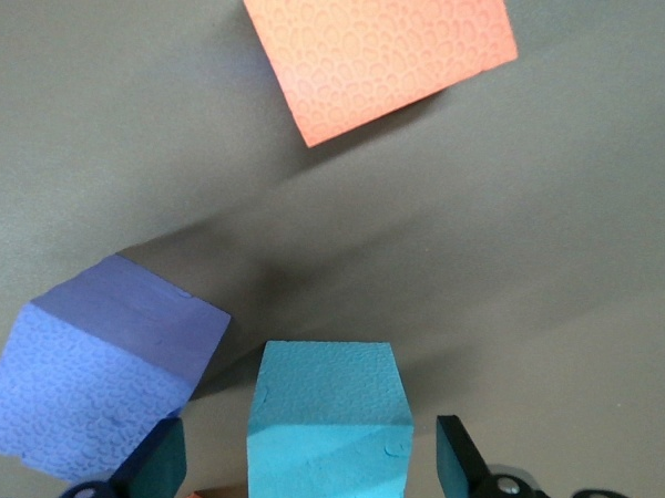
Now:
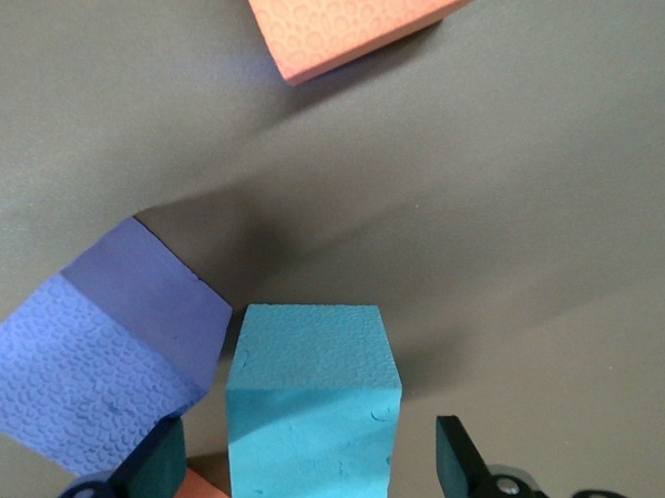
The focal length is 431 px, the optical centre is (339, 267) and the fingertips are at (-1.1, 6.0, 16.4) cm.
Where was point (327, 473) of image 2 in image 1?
out of view
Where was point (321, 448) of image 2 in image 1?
[337, 483]
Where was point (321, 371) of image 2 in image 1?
[337, 407]
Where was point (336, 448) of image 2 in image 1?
[351, 483]
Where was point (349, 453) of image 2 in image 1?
[363, 487]
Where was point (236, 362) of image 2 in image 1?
[257, 398]
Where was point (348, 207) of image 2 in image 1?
[358, 245]
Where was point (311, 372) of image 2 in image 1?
[328, 408]
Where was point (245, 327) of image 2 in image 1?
[264, 363]
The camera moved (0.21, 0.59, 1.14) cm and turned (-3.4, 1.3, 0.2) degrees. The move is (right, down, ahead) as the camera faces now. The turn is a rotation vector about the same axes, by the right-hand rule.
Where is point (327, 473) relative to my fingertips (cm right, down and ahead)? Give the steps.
Same point in image 1: out of view, so can't triangulate
Depth by eye ≈ 15.3 cm
Right of the camera = (x - centre x) * depth / focal length = (327 - 339) * 15.3 / 431 = -0.4 cm
Down from the camera = (y - centre y) * depth / focal length = (473 - 267) * 15.3 / 431 = 7.3 cm
Offset = (right, down, depth) - fingertips = (-0.4, 7.3, 15.3) - (-1.1, 6.0, 16.4) = (0.7, 1.3, -1.1) cm
Between the fingers? maybe
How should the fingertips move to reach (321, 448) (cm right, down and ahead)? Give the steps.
Same point in image 1: (337, 483)
Lens distortion: small
Corrected for the turn = (337, 483) rotated by (3.4, -1.3, -0.2) degrees = (328, 452)
Parallax in x = 328 - 321 = 7 px, too small to triangulate
Depth by eye ≈ 14.9 cm
Right of the camera = (x - centre x) * depth / focal length = (321 - 339) * 14.9 / 431 = -0.6 cm
Down from the camera = (y - centre y) * depth / focal length = (448 - 267) * 14.9 / 431 = 6.3 cm
Offset = (right, down, depth) - fingertips = (-0.6, 6.3, 14.9) - (-1.1, 6.0, 16.4) = (0.5, 0.3, -1.5) cm
Between the fingers? yes
